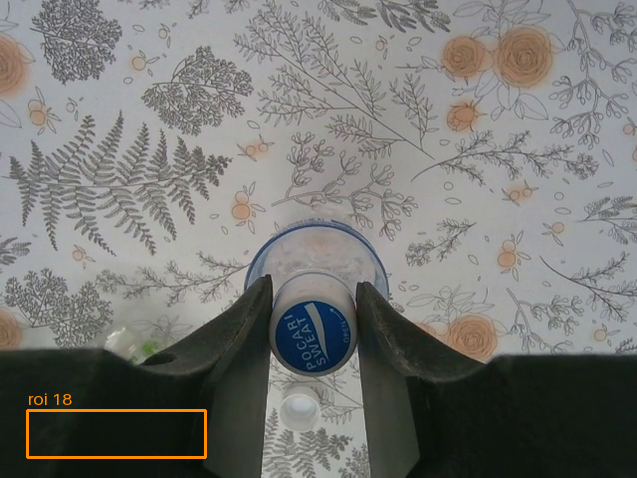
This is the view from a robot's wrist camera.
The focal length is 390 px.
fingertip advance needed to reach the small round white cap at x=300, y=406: 1.3 cm
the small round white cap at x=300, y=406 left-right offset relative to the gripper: 1.4 cm left
